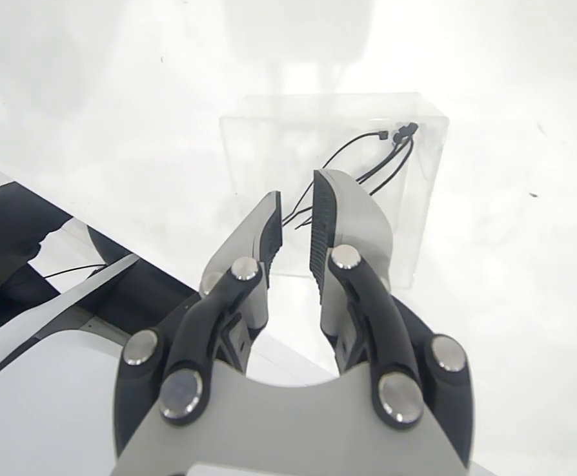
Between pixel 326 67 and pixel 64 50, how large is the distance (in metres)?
0.14

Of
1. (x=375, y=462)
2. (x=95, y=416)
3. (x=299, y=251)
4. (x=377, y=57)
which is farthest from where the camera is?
(x=95, y=416)

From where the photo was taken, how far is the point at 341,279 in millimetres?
86

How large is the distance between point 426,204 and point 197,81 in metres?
0.15

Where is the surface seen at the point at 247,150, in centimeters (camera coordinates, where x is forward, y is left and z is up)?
(16.2, 2.4, 5.2)

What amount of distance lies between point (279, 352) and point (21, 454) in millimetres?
1387

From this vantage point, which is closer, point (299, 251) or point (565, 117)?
point (565, 117)

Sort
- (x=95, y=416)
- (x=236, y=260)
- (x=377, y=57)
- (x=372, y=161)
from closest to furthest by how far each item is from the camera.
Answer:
(x=236, y=260), (x=377, y=57), (x=372, y=161), (x=95, y=416)

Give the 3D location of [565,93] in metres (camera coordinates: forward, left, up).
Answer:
(0.117, -0.123, 0.065)

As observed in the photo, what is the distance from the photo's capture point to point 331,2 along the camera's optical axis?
110 millimetres

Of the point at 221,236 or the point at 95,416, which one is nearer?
the point at 221,236

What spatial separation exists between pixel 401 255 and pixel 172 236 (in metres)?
0.16

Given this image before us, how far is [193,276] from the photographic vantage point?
242mm

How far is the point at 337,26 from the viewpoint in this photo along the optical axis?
0.12m

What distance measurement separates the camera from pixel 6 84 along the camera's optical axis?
0.545 ft

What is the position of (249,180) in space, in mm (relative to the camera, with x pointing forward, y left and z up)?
(174, 24, 37)

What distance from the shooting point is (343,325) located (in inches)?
3.43

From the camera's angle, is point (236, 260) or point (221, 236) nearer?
point (236, 260)

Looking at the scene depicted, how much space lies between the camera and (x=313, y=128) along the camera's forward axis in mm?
145

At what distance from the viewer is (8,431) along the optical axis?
227 millimetres

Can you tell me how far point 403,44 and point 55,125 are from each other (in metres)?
0.21

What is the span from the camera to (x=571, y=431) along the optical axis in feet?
0.90
